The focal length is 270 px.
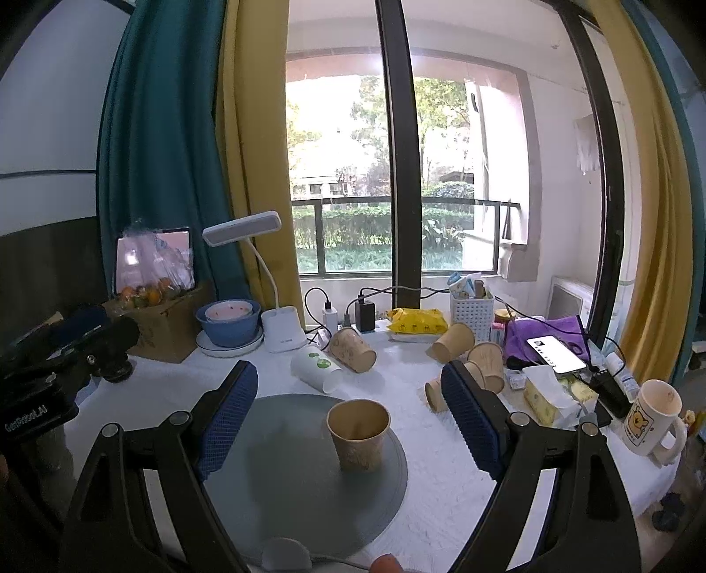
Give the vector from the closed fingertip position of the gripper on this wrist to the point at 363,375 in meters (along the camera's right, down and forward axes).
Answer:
(0.024, 0.132, 0.377)

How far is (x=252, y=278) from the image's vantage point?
643 mm

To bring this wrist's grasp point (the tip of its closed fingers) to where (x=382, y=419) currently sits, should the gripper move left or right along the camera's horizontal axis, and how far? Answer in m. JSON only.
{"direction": "right", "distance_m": 0.037}

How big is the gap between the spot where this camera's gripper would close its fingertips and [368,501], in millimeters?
236

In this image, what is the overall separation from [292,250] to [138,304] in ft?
1.308

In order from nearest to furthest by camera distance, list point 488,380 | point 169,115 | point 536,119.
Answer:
1. point 488,380
2. point 169,115
3. point 536,119

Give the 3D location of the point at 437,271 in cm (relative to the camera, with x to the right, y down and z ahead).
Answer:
(77.5, -15.2, 232.1)

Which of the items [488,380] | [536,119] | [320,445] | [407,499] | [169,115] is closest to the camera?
[407,499]

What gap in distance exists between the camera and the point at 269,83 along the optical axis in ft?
1.492

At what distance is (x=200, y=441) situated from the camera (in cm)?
6.4

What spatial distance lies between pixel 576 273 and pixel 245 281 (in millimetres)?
2679

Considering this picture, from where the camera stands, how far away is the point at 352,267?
2220 mm

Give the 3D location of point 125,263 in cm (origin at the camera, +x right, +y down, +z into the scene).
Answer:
(-58.2, -6.5, 52.1)

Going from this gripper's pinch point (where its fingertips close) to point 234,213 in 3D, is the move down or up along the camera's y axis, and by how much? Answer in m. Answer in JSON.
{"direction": "up", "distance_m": 0.209}

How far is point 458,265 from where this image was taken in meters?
2.285

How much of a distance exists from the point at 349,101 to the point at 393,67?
1369mm

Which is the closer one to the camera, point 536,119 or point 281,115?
point 281,115

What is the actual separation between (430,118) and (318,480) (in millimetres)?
2437

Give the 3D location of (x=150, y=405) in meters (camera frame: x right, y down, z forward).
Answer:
(-0.369, 0.217, 0.364)

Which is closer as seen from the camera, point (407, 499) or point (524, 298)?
point (407, 499)

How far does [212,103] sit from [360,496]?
76.6 cm

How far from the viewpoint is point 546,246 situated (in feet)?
6.192

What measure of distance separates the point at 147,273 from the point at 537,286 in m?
2.611

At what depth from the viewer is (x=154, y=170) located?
547mm

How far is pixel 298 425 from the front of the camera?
37.1 cm

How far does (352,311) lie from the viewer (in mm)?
653

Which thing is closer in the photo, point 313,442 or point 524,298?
point 313,442
